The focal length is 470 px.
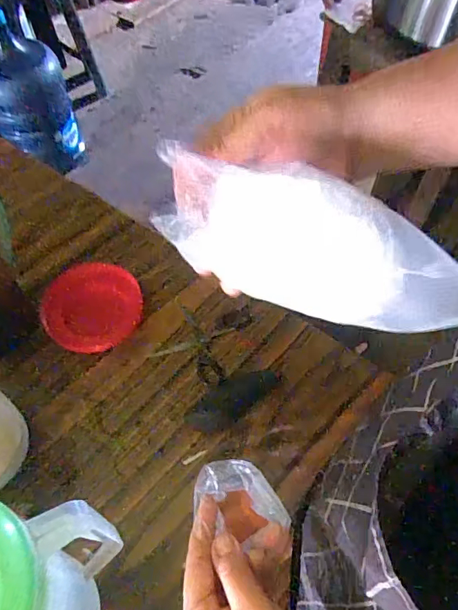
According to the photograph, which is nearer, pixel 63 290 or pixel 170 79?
pixel 63 290

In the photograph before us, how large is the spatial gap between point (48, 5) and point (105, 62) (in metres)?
0.265

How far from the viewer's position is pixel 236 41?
2.499m

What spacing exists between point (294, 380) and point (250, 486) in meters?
0.311

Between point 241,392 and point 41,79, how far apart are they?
152.6 centimetres

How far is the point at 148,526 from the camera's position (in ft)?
1.789

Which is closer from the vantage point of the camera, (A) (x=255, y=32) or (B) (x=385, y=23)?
(B) (x=385, y=23)

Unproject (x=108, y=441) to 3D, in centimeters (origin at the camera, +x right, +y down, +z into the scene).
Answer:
(-16.1, 18.5, 61.6)

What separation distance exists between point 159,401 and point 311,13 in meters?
2.371

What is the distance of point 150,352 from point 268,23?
2.177m

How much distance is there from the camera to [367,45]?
1.317m

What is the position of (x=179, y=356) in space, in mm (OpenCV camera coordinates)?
(-69, 76, 667)

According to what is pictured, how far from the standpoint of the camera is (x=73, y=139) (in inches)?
69.31

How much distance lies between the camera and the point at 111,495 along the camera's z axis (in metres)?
0.569

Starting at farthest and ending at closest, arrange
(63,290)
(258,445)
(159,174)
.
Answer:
(159,174), (63,290), (258,445)

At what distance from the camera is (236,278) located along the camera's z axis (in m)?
0.273

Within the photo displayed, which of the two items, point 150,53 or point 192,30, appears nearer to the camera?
point 150,53

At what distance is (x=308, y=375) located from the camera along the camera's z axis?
63.5 cm

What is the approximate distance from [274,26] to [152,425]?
2.270 m

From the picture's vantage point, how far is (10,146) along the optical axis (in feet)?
5.324

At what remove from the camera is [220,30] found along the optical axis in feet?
8.285

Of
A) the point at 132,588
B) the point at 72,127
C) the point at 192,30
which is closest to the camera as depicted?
the point at 132,588

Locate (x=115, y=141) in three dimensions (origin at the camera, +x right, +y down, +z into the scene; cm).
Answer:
(-48.6, -68.7, 214.7)
